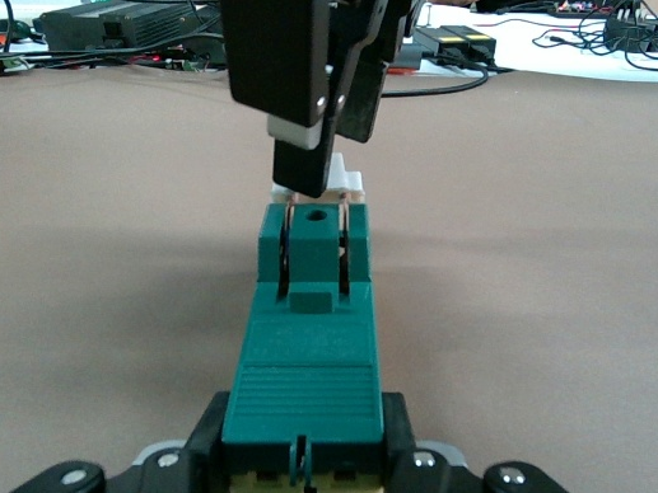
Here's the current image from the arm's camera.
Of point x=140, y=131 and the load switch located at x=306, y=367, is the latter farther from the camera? nope
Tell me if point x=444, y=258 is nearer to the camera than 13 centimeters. nope
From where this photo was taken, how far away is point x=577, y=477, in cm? roughly 14.7 centimeters
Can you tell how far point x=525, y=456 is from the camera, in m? roughly 0.154 meters
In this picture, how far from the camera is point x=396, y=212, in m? roughly 0.294 meters
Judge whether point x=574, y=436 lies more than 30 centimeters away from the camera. nope
